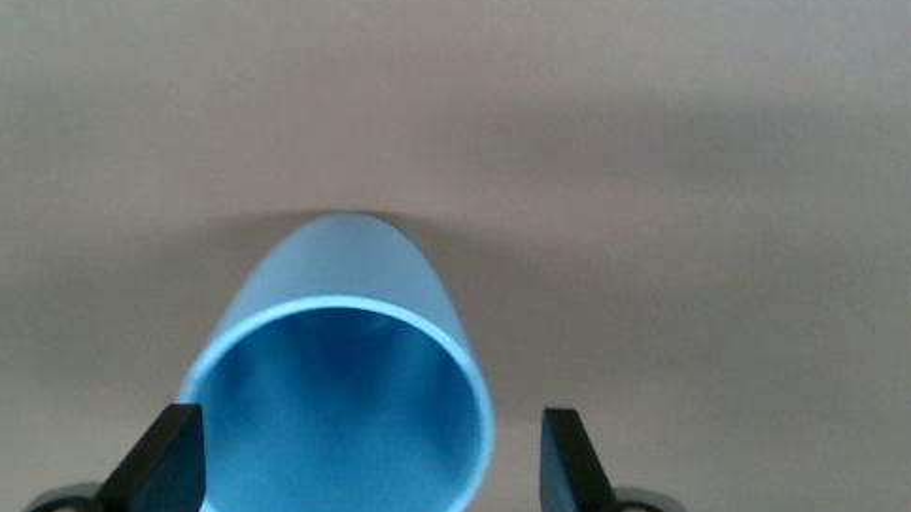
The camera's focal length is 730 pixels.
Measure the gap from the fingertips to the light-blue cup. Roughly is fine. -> 10 cm
